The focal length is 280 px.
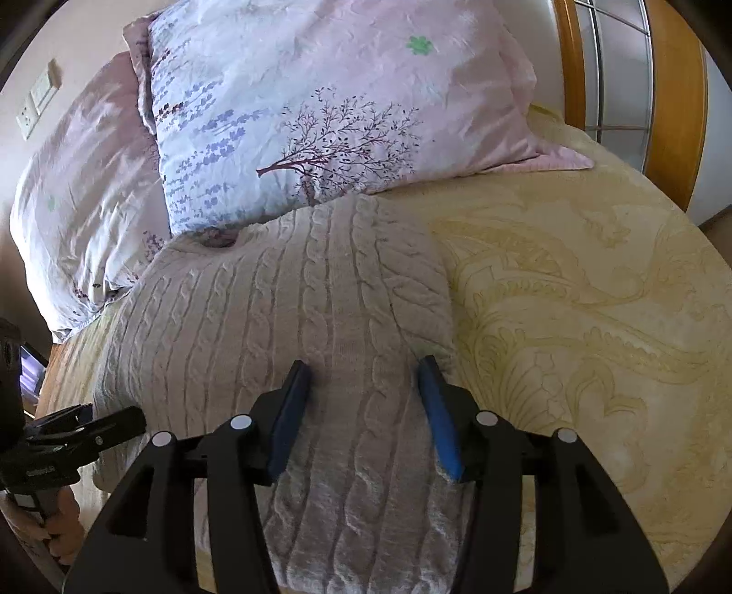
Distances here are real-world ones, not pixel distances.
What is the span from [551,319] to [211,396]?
185 millimetres

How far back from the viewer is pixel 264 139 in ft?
0.668

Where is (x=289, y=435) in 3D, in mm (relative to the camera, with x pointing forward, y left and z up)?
(82, 25, -46)

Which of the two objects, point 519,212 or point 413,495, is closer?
point 413,495

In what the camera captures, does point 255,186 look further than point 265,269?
Yes

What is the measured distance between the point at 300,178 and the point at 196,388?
0.184 metres

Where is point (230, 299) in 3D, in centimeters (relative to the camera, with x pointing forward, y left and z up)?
(15.0, 7.8, -0.1)

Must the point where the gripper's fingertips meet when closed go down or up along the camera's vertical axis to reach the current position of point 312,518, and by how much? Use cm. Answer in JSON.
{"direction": "down", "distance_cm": 4.5}

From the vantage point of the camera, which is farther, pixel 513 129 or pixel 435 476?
pixel 513 129

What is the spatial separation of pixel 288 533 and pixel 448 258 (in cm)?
18.0

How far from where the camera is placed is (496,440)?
65mm

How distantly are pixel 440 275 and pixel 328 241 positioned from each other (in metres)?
0.069

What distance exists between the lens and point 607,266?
0.468 ft

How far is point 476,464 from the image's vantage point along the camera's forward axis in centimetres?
6.3

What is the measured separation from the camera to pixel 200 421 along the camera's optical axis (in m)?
0.111

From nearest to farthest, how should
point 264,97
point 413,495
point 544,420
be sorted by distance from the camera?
point 413,495 → point 544,420 → point 264,97

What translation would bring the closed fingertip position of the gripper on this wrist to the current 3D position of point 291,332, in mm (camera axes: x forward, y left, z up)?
(2, 37, 20)

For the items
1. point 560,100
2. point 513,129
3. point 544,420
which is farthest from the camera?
point 560,100

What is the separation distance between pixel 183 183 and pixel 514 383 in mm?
326

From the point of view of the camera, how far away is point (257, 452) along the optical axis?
0.218 ft

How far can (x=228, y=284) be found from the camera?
157mm

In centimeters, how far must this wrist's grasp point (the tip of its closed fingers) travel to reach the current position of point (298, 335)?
3.8

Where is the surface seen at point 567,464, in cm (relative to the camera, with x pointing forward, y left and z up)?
(5.1, -5.4, -4.5)

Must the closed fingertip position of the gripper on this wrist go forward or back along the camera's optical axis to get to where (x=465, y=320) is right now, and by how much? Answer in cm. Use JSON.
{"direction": "forward", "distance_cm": 2.3}

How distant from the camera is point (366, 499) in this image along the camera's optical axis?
3.25 inches

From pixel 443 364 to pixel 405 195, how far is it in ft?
0.573

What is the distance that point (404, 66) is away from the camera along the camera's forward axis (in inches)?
6.68
